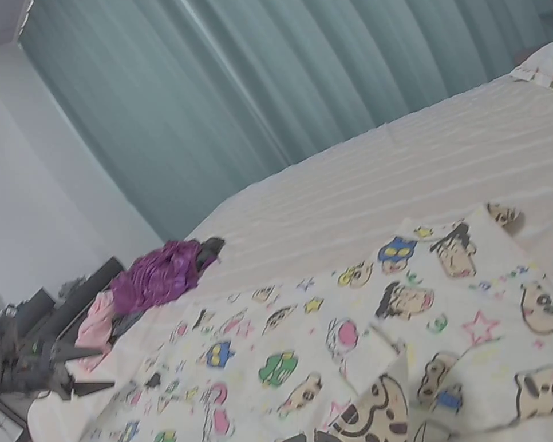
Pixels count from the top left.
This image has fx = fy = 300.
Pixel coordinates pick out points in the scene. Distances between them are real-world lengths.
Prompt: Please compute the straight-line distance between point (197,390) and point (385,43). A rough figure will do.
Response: 152 cm

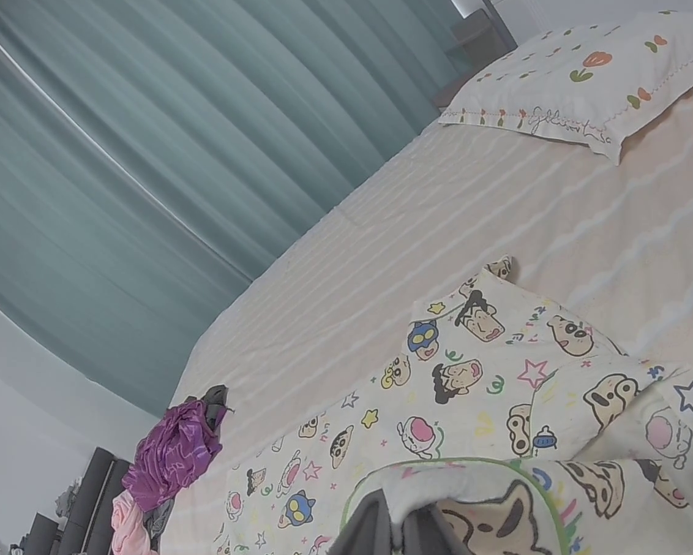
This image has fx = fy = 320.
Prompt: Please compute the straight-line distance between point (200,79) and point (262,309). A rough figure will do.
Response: 110 cm

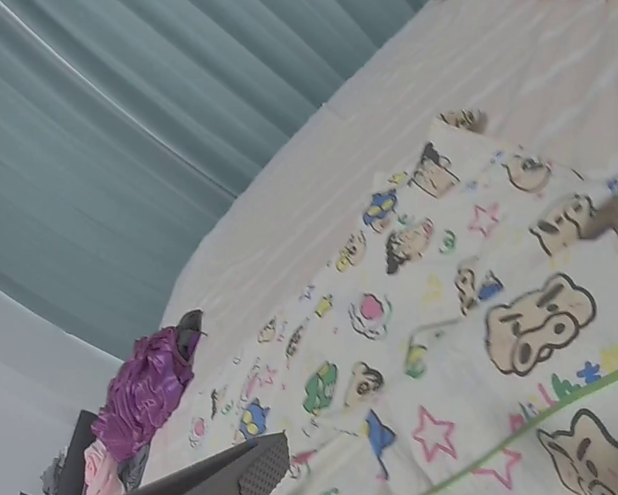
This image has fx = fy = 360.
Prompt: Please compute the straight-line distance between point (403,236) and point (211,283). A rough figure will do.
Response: 75 cm

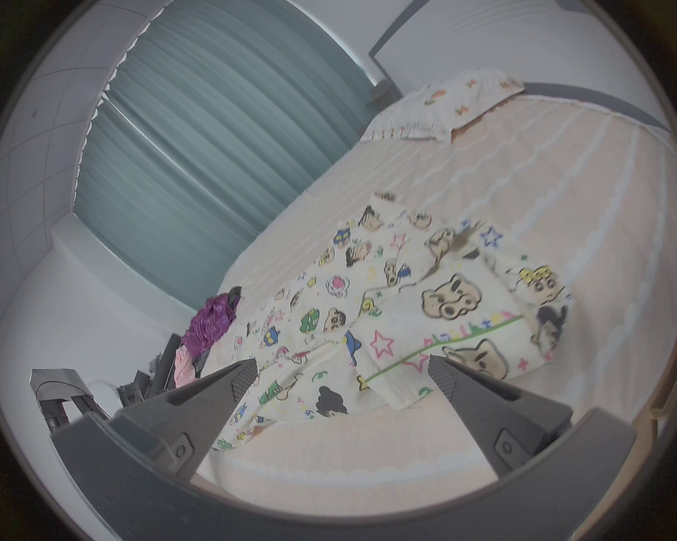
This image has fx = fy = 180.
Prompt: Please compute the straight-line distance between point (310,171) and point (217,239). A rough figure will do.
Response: 112 cm

